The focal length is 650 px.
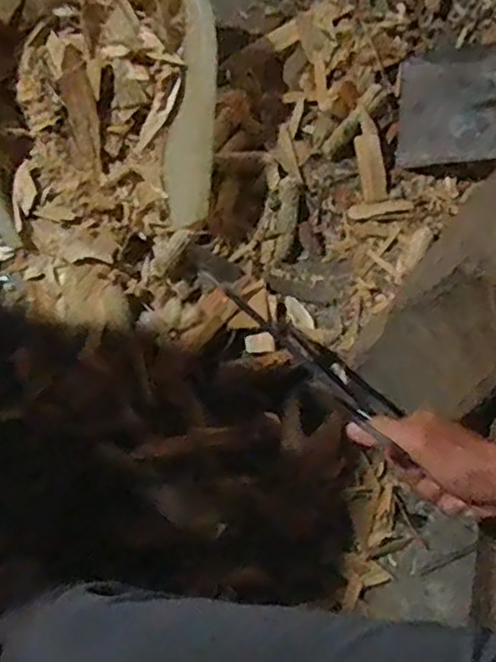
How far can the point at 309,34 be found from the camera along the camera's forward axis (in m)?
1.207

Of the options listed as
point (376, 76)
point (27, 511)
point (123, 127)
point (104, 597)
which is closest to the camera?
point (104, 597)

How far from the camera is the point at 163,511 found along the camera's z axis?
0.883 m

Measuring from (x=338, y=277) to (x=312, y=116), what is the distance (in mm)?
298

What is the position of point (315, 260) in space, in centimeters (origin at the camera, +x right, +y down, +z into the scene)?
(11.1, -11.4, 107.3)

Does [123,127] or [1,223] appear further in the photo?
[123,127]

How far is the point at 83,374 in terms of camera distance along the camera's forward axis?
0.939 meters

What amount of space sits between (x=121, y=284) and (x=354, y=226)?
0.400m

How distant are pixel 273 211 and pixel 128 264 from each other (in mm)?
258

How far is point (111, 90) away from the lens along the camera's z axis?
107.6 cm

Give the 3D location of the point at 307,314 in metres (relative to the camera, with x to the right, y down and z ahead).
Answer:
(0.095, -0.024, 1.030)

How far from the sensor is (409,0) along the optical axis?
1253 millimetres

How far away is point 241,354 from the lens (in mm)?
973

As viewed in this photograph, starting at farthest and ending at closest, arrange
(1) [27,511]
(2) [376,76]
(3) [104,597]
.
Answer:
(2) [376,76], (1) [27,511], (3) [104,597]

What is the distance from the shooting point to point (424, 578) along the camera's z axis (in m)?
0.910

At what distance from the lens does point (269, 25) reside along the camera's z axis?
1.254m

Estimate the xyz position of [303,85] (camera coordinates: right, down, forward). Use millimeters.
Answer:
(99, -429, 1183)

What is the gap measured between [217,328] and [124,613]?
1.897ft

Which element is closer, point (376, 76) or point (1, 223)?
point (1, 223)

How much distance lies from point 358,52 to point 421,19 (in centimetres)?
15.5

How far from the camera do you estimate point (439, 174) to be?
115.4 centimetres

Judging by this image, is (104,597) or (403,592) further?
(403,592)

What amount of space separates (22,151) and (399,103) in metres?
0.641
